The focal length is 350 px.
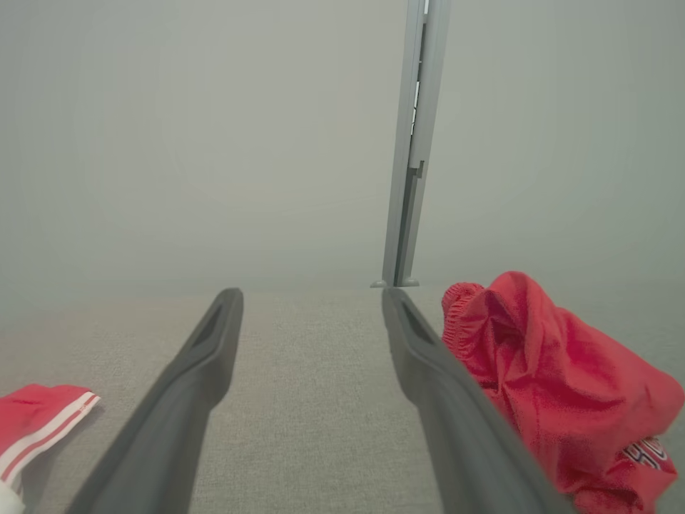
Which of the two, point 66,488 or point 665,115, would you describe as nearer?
point 66,488

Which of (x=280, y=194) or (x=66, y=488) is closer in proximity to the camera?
(x=66, y=488)

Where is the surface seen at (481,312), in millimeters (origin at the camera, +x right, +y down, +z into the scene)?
(95, 38, 244)

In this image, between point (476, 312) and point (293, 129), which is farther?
point (293, 129)

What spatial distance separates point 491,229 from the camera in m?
0.794

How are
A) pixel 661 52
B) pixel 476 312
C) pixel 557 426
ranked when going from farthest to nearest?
pixel 661 52 → pixel 476 312 → pixel 557 426

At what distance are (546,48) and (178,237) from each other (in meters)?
0.787

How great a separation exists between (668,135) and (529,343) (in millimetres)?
860

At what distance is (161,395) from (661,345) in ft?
1.609

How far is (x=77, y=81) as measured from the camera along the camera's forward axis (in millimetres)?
560

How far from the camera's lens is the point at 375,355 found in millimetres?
332

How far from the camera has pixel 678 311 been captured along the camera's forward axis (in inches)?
18.00

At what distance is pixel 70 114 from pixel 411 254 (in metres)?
0.706

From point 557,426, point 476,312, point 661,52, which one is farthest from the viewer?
point 661,52

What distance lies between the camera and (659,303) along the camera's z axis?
47.8 cm

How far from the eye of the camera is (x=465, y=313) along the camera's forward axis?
0.250 metres

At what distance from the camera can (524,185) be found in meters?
0.766

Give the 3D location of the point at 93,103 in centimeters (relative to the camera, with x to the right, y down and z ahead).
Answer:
(-42.9, -26.6, 57.7)

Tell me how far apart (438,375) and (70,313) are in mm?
489

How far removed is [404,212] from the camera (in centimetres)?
76.1

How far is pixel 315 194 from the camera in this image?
0.703 meters

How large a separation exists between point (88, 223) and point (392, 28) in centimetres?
66.7

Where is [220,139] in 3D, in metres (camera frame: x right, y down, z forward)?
(-0.224, -0.216, 0.636)
